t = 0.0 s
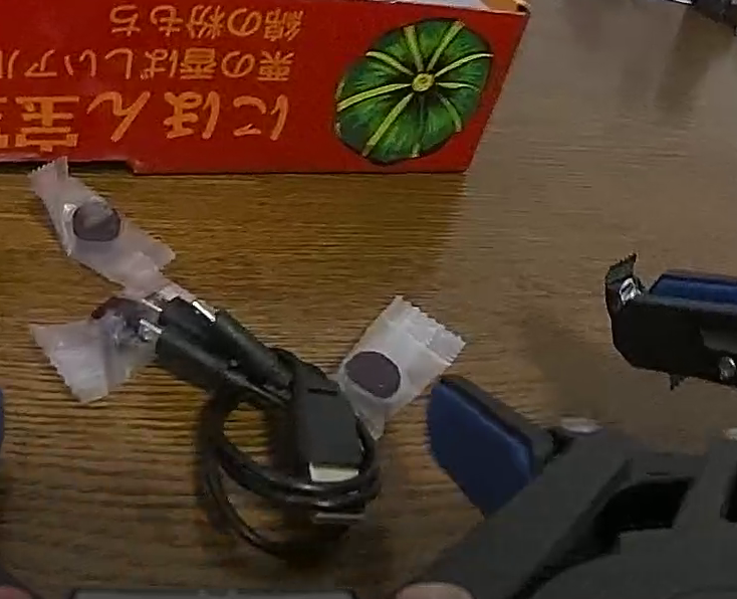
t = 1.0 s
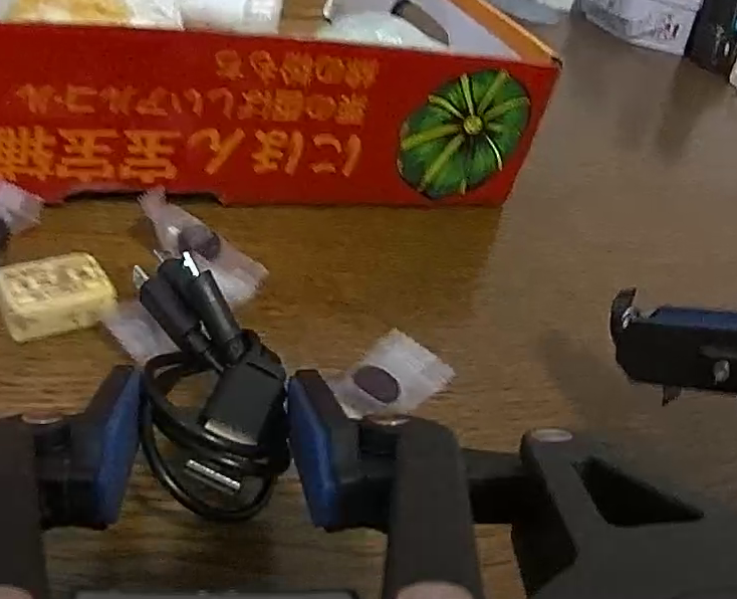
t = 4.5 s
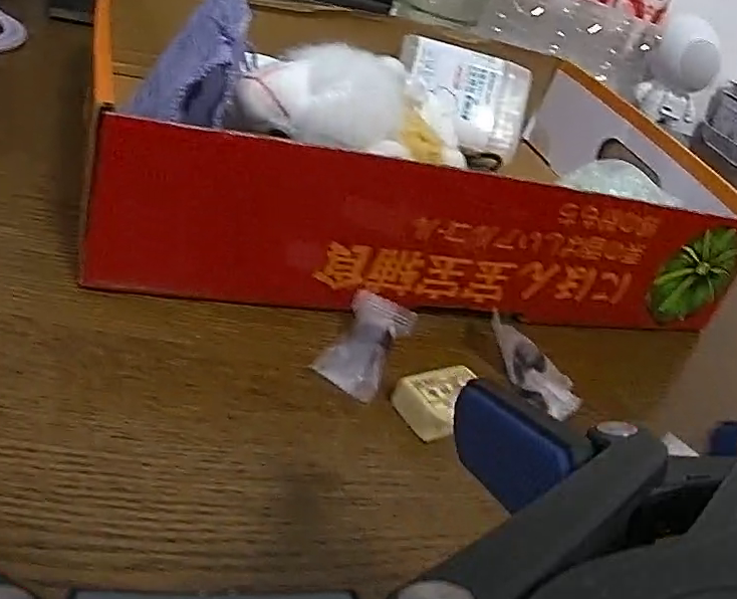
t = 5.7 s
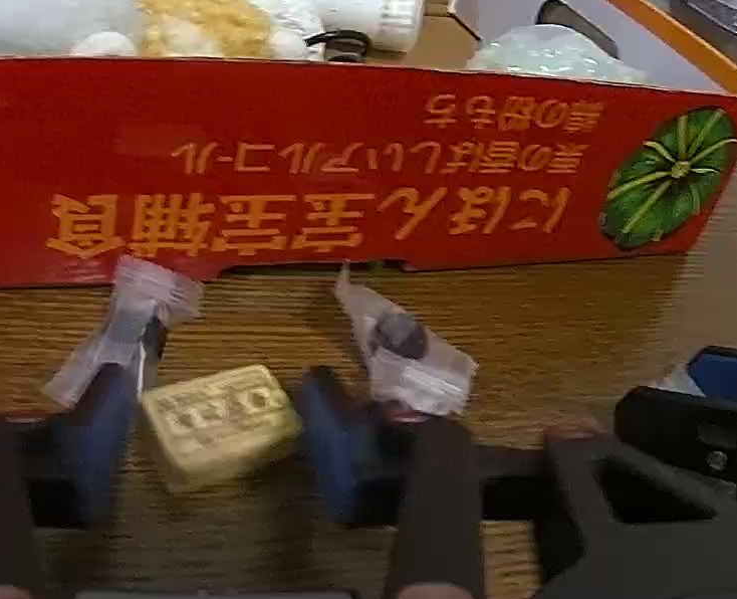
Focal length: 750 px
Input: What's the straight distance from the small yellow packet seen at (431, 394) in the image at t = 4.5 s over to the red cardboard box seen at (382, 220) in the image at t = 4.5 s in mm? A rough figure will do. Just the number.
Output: 65
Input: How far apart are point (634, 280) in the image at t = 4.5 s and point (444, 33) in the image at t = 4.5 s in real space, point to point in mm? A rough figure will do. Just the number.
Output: 228
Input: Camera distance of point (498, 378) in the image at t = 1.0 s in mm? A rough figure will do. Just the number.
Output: 241
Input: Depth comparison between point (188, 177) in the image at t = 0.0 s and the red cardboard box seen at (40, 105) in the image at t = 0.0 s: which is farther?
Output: point (188, 177) in the image at t = 0.0 s
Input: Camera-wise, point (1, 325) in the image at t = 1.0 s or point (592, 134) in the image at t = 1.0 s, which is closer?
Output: point (1, 325) in the image at t = 1.0 s
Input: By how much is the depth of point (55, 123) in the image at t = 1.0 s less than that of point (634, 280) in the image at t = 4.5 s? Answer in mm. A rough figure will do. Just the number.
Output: 116
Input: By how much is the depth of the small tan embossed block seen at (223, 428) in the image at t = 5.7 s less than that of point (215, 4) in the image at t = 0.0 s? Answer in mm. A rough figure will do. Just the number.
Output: 44
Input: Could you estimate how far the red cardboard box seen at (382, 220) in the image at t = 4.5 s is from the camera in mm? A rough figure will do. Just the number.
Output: 270
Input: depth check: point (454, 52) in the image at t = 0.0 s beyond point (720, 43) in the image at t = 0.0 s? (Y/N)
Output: N
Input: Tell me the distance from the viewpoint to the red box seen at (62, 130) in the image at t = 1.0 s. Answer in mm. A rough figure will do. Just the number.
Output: 225
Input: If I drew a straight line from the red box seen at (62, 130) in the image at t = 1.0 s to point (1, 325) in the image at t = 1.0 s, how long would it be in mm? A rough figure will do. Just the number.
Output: 70
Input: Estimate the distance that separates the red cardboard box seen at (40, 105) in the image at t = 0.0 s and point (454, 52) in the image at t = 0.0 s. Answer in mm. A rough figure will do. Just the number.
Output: 138
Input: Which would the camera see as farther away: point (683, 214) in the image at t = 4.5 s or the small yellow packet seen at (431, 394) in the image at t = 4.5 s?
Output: point (683, 214) in the image at t = 4.5 s
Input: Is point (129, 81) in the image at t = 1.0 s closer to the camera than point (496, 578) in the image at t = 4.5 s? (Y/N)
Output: N
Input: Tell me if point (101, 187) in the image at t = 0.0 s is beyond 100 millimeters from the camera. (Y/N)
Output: Y
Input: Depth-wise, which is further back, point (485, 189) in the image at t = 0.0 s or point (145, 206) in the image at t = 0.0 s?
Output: point (485, 189) in the image at t = 0.0 s
